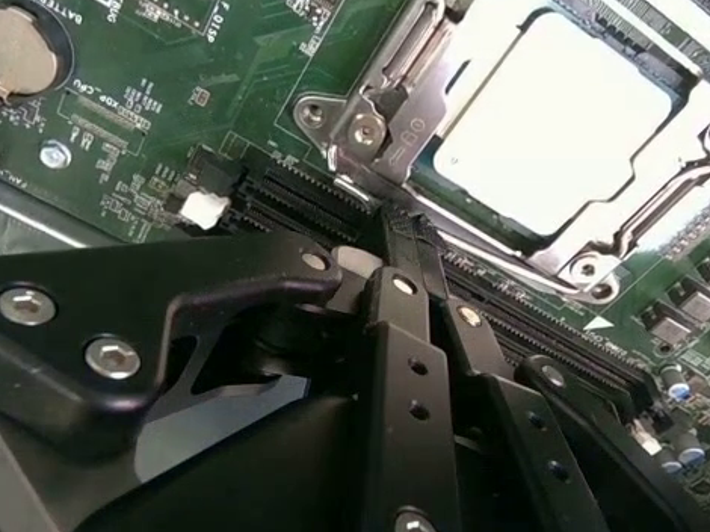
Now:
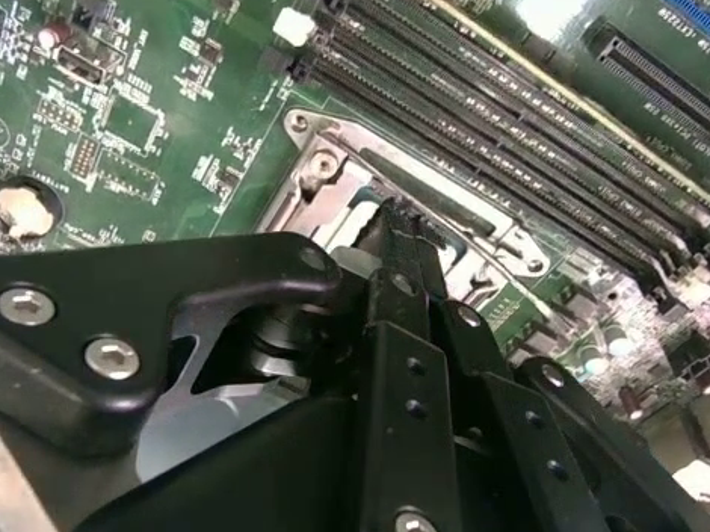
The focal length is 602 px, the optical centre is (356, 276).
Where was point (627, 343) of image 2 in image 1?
out of view
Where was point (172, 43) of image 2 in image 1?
out of view
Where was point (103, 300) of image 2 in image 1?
on the gripper
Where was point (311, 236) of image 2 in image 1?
[456, 78]
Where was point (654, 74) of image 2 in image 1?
out of view
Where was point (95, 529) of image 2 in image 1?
on the gripper
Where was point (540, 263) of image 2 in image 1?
out of view
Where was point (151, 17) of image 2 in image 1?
out of view
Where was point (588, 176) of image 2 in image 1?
out of view
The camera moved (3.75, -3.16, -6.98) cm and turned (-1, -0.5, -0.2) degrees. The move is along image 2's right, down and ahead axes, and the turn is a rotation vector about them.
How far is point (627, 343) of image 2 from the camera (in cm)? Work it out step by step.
Same point in image 1: out of view, so can't triangulate
Depth ≈ 21.5 cm
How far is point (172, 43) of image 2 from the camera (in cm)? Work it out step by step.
Same point in image 1: out of view, so can't triangulate
Depth ≈ 17.4 cm
